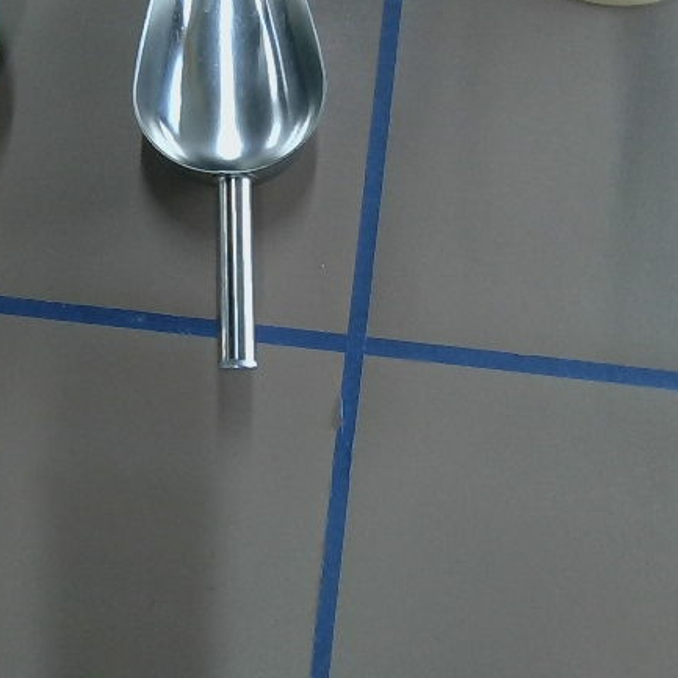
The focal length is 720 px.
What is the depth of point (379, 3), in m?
0.41
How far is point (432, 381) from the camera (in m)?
0.39
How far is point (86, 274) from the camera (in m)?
0.40
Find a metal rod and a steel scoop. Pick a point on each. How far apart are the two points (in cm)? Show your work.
Metal rod: pixel (235, 188), depth ≈ 35.6 cm
Steel scoop: pixel (229, 79), depth ≈ 38.2 cm
Gap across the image ≈ 6.2 cm
Depth gap = 38.2 - 35.6 = 2.6 cm
Total distance = sqrt(gap across the image^2 + depth gap^2) = sqrt(6.2^2 + 2.6^2) = 6.7 cm
